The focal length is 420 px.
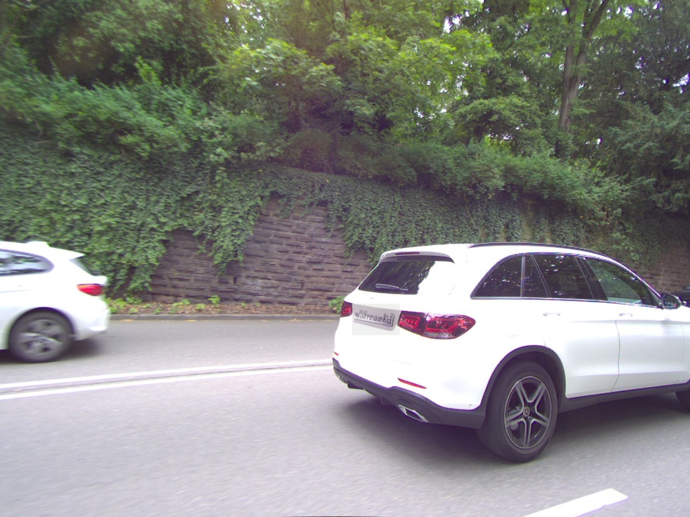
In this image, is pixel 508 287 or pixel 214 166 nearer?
pixel 508 287

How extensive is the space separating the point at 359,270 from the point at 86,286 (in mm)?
4370

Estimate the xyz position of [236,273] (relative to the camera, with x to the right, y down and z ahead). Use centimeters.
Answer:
(-282, 37, 1093)

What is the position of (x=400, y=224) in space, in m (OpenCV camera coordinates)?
(1.66, -0.97, 12.69)

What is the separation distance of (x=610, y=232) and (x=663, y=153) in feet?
15.9

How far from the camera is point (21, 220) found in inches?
342

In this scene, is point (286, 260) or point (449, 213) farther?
point (449, 213)

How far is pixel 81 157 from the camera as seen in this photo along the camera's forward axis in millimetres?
9368

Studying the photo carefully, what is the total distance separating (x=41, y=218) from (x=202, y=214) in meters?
3.31

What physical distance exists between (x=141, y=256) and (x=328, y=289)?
8.12 meters

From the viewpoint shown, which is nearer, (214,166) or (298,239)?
(214,166)

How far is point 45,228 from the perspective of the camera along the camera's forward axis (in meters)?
8.94

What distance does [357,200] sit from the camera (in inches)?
478

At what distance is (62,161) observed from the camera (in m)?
9.13

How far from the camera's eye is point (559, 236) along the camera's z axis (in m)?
15.3

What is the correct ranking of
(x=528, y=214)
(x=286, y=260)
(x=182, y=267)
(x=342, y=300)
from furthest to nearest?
(x=528, y=214) > (x=286, y=260) > (x=182, y=267) > (x=342, y=300)

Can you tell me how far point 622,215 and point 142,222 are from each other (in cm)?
1702

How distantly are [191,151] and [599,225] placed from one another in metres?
14.8

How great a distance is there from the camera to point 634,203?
1766 cm

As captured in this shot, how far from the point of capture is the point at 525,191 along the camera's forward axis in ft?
50.3

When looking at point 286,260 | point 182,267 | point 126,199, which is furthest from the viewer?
point 286,260

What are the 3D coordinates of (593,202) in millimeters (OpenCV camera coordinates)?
(9166, -1994, 15879)

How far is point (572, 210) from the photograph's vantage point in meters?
15.7
